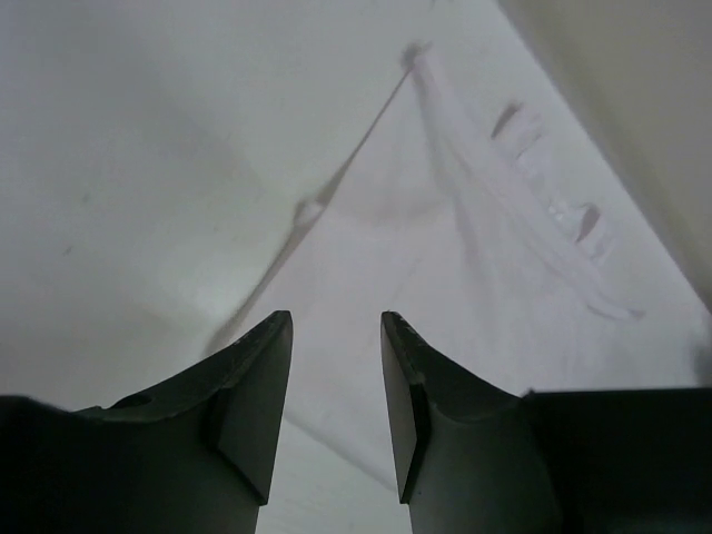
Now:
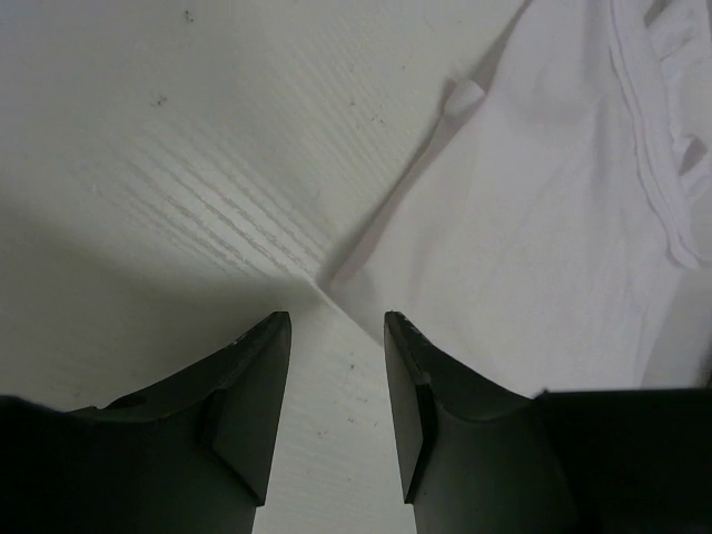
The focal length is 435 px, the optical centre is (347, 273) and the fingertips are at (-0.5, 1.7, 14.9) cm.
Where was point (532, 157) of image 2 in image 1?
[390, 246]
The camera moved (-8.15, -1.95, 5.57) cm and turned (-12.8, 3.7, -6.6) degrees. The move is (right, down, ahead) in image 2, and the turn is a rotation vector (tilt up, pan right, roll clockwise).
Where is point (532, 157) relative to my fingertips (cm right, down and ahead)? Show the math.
Match in image 1: (390, 246)
Lens distortion: small
Corrected for the turn = (390, 246) rotated by (12.8, -3.7, 6.6) degrees = (371, 150)
Parallax in x = 371 - 532 = -161 px
Pixels from centre = 371 - 347 = 24 px
Depth = (focal length * move right - pixels from centre * move ahead) / parallax = (435 * (-8.15) - 24 * 5.57) / (-161) = (-3545.25 - 133.68) / (-161) = -3678.93 / (-161) = 22.9 cm
Right of the camera = (x - centre x) * depth / focal length = (532 - 347) * 22.9 / 435 = 9.7 cm
Down from the camera = (y - centre y) * depth / focal length = (157 - 273) * 22.9 / 435 = -6.1 cm
From the fingertips = (right, down, depth) - fingertips = (9.7, -6.1, 22.9) - (-0.5, 1.7, 14.9) = (10.2, -7.8, 8.0) cm
Is that point where the fingertips would close? no
